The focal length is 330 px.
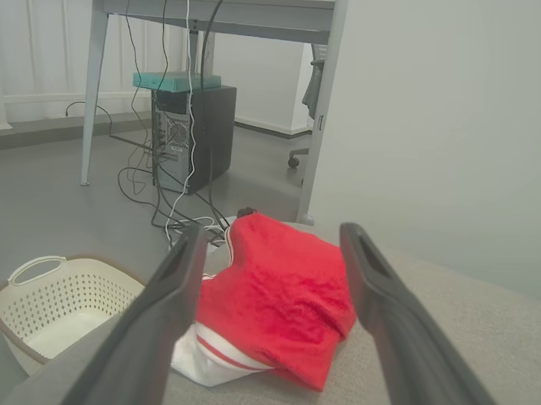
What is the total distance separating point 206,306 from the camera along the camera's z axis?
0.268 metres

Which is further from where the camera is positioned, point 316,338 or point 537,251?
point 537,251

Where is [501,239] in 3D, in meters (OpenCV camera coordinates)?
(0.474, 0.077, 0.665)

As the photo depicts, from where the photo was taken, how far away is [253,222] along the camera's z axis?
34.4cm

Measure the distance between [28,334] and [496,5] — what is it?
3.563ft

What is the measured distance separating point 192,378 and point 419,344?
9.47 inches

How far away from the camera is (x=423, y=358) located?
0.059m

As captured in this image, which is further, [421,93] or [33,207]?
[33,207]

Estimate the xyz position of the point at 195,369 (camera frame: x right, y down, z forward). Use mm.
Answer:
(-58, 129, 255)

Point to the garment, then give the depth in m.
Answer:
(273, 296), 0.258 m

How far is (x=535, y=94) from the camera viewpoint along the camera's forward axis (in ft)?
1.879

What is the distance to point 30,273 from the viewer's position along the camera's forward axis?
75.2cm

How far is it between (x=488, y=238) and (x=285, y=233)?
1.846 ft

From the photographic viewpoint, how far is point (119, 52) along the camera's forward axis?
2416 millimetres

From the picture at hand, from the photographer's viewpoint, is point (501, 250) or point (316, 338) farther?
point (501, 250)

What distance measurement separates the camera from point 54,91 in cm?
209.1

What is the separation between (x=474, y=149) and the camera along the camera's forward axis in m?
0.647

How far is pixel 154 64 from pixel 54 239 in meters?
1.976
